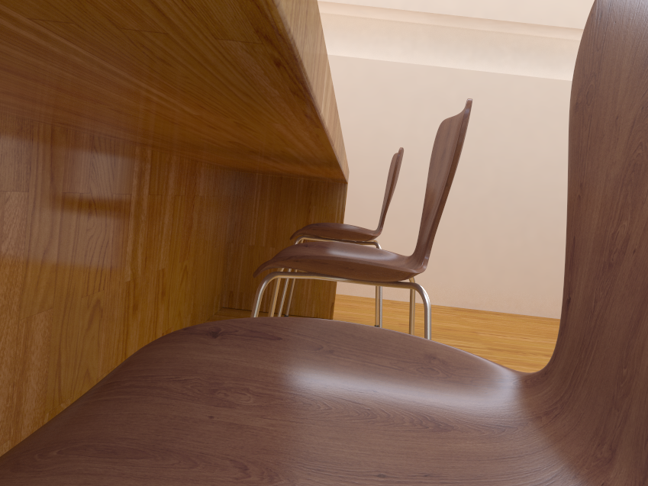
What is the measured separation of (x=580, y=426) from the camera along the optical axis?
35cm

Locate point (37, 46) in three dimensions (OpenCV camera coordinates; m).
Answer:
(-0.15, -0.11, 0.37)

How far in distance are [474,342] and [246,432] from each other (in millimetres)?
2328

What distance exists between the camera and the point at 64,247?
117 cm

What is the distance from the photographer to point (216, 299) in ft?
8.55

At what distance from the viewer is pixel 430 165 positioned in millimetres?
1460

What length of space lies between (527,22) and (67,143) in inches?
111

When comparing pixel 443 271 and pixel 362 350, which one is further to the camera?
pixel 443 271

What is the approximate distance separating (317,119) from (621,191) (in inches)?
10.2

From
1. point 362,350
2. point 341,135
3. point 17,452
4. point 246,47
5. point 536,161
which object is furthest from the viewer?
point 536,161

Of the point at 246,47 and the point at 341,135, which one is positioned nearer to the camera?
the point at 246,47

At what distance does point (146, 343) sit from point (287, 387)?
53.1 inches

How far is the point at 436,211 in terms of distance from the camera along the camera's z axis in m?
1.18

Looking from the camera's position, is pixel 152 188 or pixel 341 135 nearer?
pixel 341 135

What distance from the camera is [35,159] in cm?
103

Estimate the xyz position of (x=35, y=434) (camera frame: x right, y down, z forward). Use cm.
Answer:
(-16, 10, 37)

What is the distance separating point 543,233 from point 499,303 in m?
0.42

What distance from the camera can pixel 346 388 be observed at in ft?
1.53

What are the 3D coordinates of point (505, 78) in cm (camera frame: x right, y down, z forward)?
(92, -83, 340)

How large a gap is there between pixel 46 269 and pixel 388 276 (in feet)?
1.84

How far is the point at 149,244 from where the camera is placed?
1.66m

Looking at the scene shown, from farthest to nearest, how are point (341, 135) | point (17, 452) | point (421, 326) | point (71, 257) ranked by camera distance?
1. point (421, 326)
2. point (71, 257)
3. point (341, 135)
4. point (17, 452)

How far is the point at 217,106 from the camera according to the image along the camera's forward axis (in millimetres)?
552
